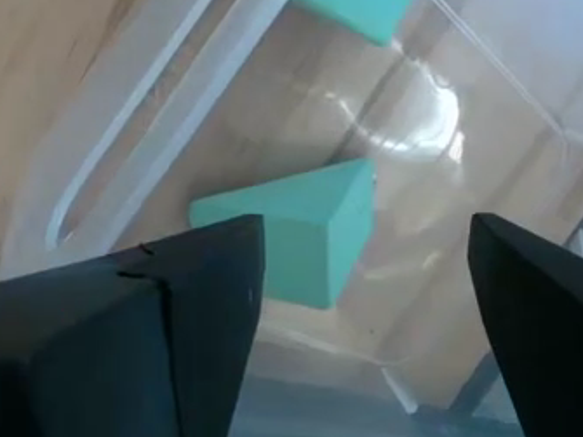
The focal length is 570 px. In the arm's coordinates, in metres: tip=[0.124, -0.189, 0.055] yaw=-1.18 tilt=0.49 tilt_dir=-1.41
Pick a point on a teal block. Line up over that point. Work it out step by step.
Teal block: at (294, 199)
Where the gripper would land: (248, 125)
Gap right in the image ~ 0.008 m
Gap up in the image ~ -0.018 m
Image right, in the arm's axes = (cos(yaw), sin(yaw)) = (cos(-1.18), sin(-1.18)) = (0.381, -0.925)
Image up, in the arm's axes = (-sin(yaw), cos(yaw)) = (0.925, 0.381)
Move = gap right * image right + gap up * image up = 0.008 * (0.381, -0.925) + (-0.018) * (0.925, 0.381) = (-0.014, -0.014) m
Target = tip + move = (0.124, -0.189) + (-0.014, -0.014) = (0.110, -0.203) m
Distance to move = sqrt((-0.014)**2 + (-0.014)**2) = 0.01980 m
Lined up to begin with (within 0.02 m)? 0.01980 < 0.02, so yes
